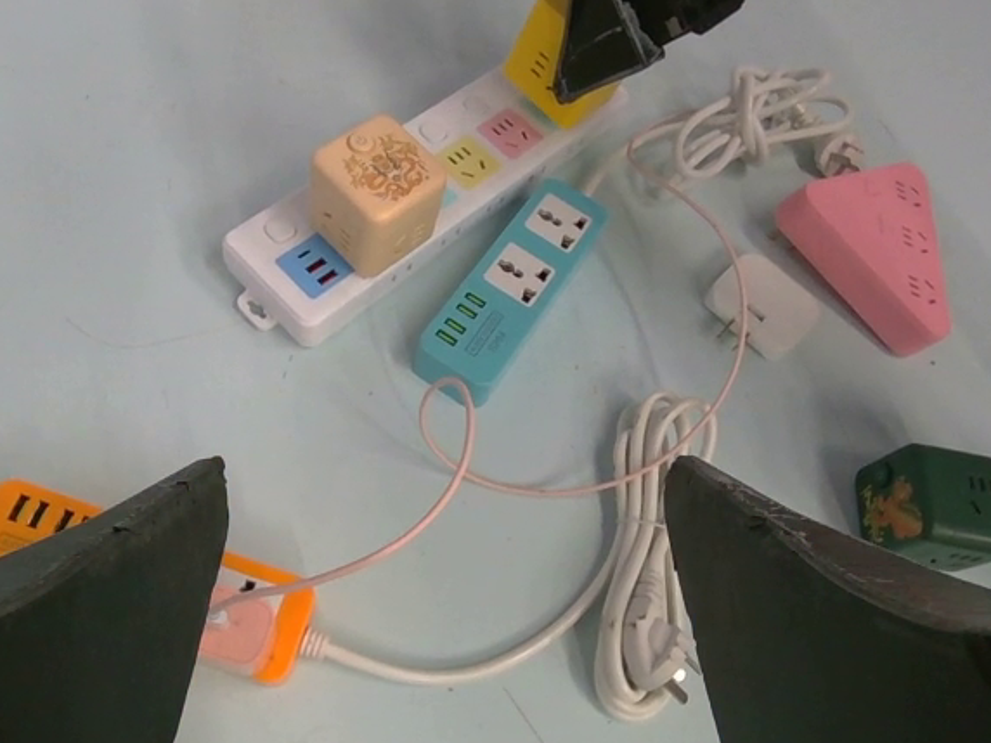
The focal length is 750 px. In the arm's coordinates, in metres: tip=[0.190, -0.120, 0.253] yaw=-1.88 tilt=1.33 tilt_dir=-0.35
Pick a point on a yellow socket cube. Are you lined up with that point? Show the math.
Yellow socket cube: pixel (531, 63)
Where the gripper would land if lowered vertically: (372, 644)
Error right in the picture ≈ 0.079 m
Error up in the picture ≈ 0.340 m
Picture right, in the arm's axes = (cos(yaw), sin(yaw)) = (cos(-1.88), sin(-1.88)) = (-0.304, -0.953)
Picture up, in the arm's axes = (-sin(yaw), cos(yaw)) = (0.953, -0.304)
Move = error right × picture right + error up × picture up = 0.079 × (-0.304, -0.953) + 0.340 × (0.953, -0.304) = (0.300, -0.179) m
Goal = tip + move = (0.190, -0.120) + (0.300, -0.179) = (0.490, -0.299) m
Length of the move = √(0.300² + (-0.179)²) = 0.349 m
Lined up (within 0.02 m)? 0.349 ≥ 0.02, so no
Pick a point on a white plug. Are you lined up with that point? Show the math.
White plug: pixel (780, 302)
Where the gripper would land if lowered vertically: (372, 644)
Error right in the picture ≈ 0.256 m
Error up in the picture ≈ 0.216 m
Picture right, in the arm's axes = (cos(yaw), sin(yaw)) = (cos(-1.88), sin(-1.88)) = (-0.304, -0.953)
Picture up, in the arm's axes = (-sin(yaw), cos(yaw)) = (0.953, -0.304)
Move = error right × picture right + error up × picture up = 0.256 × (-0.304, -0.953) + 0.216 × (0.953, -0.304) = (0.128, -0.310) m
Goal = tip + move = (0.190, -0.120) + (0.128, -0.310) = (0.318, -0.430) m
Length of the move = √(0.128² + (-0.310)²) = 0.335 m
Lined up (within 0.02 m)? 0.335 ≥ 0.02, so no
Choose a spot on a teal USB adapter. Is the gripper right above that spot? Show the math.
Teal USB adapter: pixel (470, 342)
Where the gripper would land if lowered vertically: (372, 644)
Error right in the picture ≈ 0.046 m
Error up in the picture ≈ 0.158 m
Picture right, in the arm's axes = (cos(yaw), sin(yaw)) = (cos(-1.88), sin(-1.88)) = (-0.304, -0.953)
Picture up, in the arm's axes = (-sin(yaw), cos(yaw)) = (0.953, -0.304)
Move = error right × picture right + error up × picture up = 0.046 × (-0.304, -0.953) + 0.158 × (0.953, -0.304) = (0.137, -0.092) m
Goal = tip + move = (0.190, -0.120) + (0.137, -0.092) = (0.327, -0.212) m
Length of the move = √(0.137² + (-0.092)²) = 0.165 m
Lined up (within 0.02 m)? 0.165 ≥ 0.02, so no
